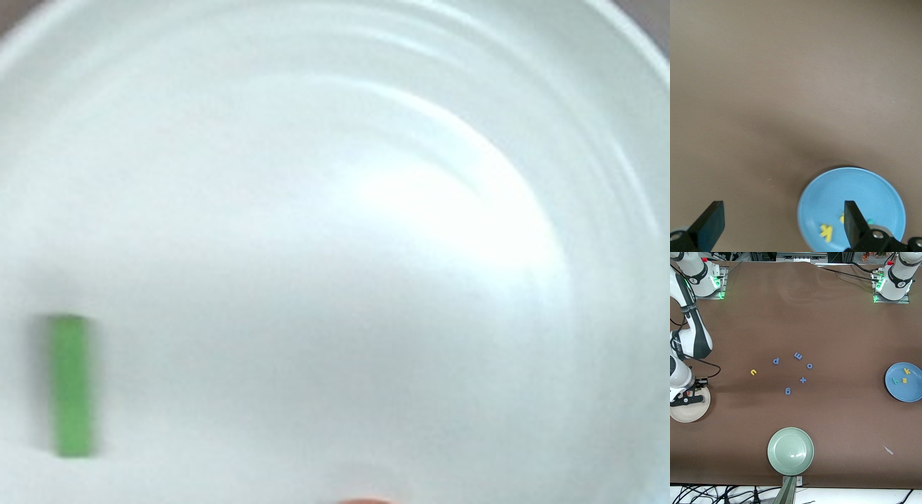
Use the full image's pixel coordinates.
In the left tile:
**What is the distance between the camera and the beige plate near (372, 183)? Report lengths in inches.**
8.9 inches

**Could you tell me how far apart the point at (615, 351) and the beige plate near (372, 183) really are? Report lengths in inches.**
2.9 inches

**Depth estimate for the point at (362, 69), please. Report lengths in inches.**
8.6 inches

**Tell me the distance from the viewpoint to the point at (658, 474). Report lengths in inches.**
9.7 inches

**Please tell me the depth of the point at (575, 97) as seen from the camera. Report lengths in inches.**
9.0 inches

**Would you say the point at (57, 122) is behind the point at (615, 351), depth-wise, from the camera's view? (yes/no)**
no

**Distance, the point at (575, 97) to the point at (46, 117)? Report lengths in inches.**
4.5 inches

**How far away from the viewer does the point at (46, 117) sit? Report lengths in inches.**
7.6 inches

